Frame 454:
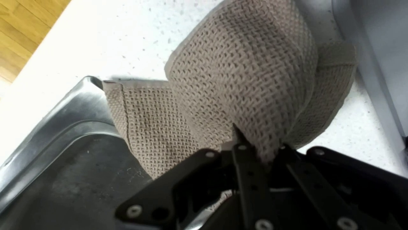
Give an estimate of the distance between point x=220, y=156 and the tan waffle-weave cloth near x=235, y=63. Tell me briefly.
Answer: ~2.3 inches
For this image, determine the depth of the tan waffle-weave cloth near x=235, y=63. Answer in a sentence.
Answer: It's roughly 5.6 inches from the lens.
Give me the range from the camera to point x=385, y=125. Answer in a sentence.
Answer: It's about 9.4 inches away.
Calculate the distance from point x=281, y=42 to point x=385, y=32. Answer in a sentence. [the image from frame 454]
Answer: The distance is about 4.3 inches.
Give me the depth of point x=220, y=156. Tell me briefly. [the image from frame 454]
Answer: About 4.8 inches from the camera.
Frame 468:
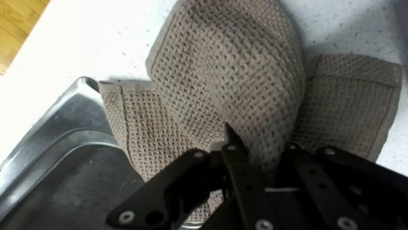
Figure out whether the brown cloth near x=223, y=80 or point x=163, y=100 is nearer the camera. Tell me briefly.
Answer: The brown cloth near x=223, y=80, by the look of it.
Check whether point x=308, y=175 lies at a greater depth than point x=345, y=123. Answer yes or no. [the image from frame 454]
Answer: No.
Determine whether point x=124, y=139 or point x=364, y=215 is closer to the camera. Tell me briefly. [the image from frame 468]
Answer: Point x=364, y=215, it seems.
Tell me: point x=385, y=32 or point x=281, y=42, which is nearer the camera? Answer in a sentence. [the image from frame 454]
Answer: Point x=281, y=42 is nearer the lens.
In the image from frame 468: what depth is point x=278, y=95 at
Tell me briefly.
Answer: Somewhere near 5.0 inches.
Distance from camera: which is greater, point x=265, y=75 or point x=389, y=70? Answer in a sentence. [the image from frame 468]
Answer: That would be point x=389, y=70.
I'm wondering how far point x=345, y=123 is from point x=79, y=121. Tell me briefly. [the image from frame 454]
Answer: Looks like 11.2 inches.
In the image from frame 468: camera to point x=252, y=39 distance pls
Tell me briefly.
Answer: 5.2 inches from the camera.
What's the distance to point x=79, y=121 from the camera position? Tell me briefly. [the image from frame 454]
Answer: Roughly 10.2 inches.
